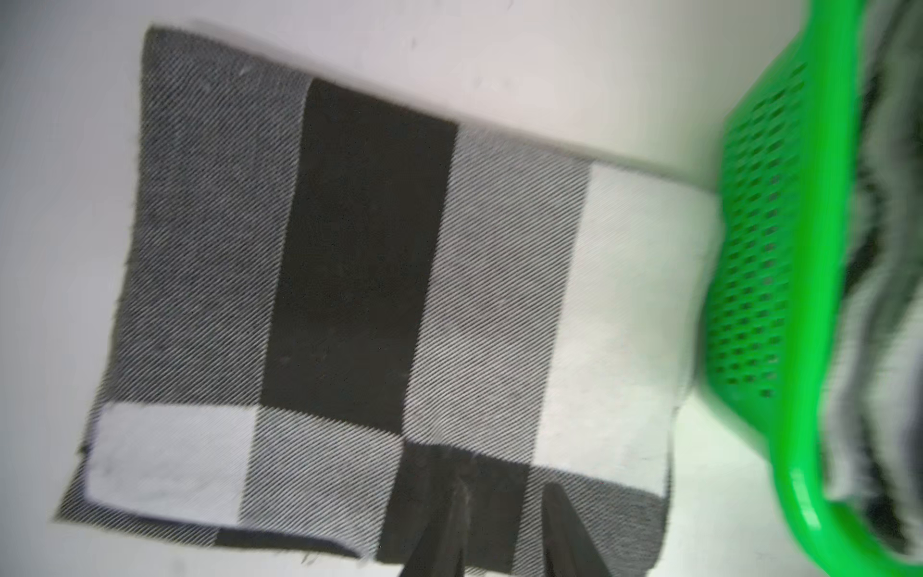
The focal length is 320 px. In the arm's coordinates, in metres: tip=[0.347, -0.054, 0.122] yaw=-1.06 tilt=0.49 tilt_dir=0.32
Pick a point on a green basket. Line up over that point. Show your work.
Green basket: pixel (790, 137)
Spot straight below the gripper: (458, 389)
Gap right in the picture ~ 0.145 m
Gap up in the picture ~ 0.117 m
Picture right, in the arm's axes = (cos(yaw), sin(yaw)) = (cos(-1.06), sin(-1.06)) = (0.489, -0.872)
Picture up, in the arm's axes = (-sin(yaw), cos(yaw)) = (0.872, 0.489)
Move = gap right * picture right + gap up * picture up = 0.145 * (0.489, -0.872) + 0.117 * (0.872, 0.489) = (0.173, -0.069) m
New position = tip + move = (0.347, -0.054) + (0.173, -0.069) = (0.520, -0.123) m
Length of the move = sqrt(0.173**2 + (-0.069)**2) = 0.186 m
Lined up to begin with (within 0.02 m)? 0.186 >= 0.02, so no
